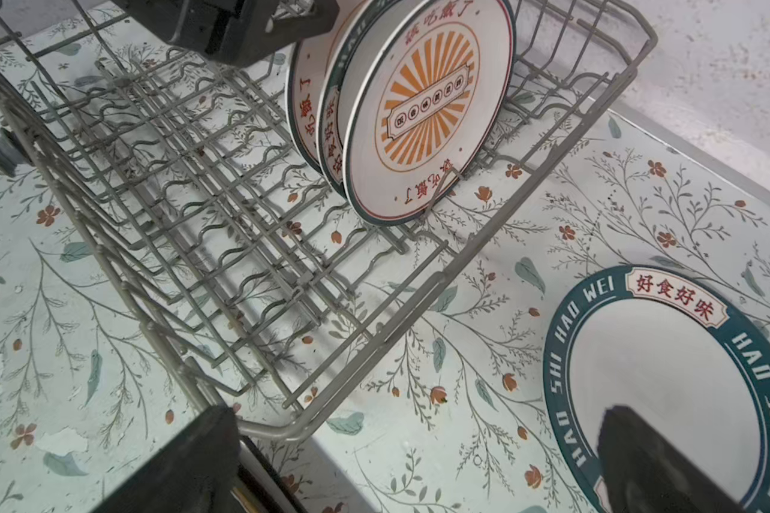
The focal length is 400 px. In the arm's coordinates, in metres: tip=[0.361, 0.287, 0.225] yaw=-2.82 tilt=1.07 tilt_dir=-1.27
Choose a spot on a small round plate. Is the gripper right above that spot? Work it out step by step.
Small round plate: pixel (650, 343)
Going straight down, the gripper lands at: (405, 472)
Offset right in the image ≈ 0.188 m
Offset up in the image ≈ 0.078 m
Image right, in the arm's axes = (cos(yaw), sin(yaw)) = (cos(-2.82), sin(-2.82)) = (-0.949, -0.316)
Image up, in the arm's axes = (-sin(yaw), cos(yaw)) = (0.316, -0.949)
Move = offset right × image right + offset up × image up = 0.188 × (-0.949, -0.316) + 0.078 × (0.316, -0.949) = (-0.154, -0.133) m
Target = tip + move = (0.361, 0.287) + (-0.154, -0.133) = (0.207, 0.154) m
Length of the move = √((-0.154)² + (-0.133)²) = 0.203 m
Lined up (within 0.02 m)? 0.203 ≥ 0.02, so no
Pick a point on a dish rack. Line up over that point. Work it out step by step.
Dish rack: pixel (191, 196)
Going straight down, the gripper lands at: (405, 472)
Offset right in the image ≈ -0.194 m
Offset up in the image ≈ 0.196 m
Image right, in the arm's axes = (cos(yaw), sin(yaw)) = (cos(-2.82), sin(-2.82)) = (-0.949, -0.316)
Image up, in the arm's axes = (-sin(yaw), cos(yaw)) = (0.316, -0.949)
Move = offset right × image right + offset up × image up = -0.194 × (-0.949, -0.316) + 0.196 × (0.316, -0.949) = (0.246, -0.125) m
Target = tip + move = (0.361, 0.287) + (0.246, -0.125) = (0.607, 0.162) m
Length of the move = √(0.246² + (-0.125)²) = 0.276 m
Already lined up (within 0.02 m)? 0.276 ≥ 0.02, so no
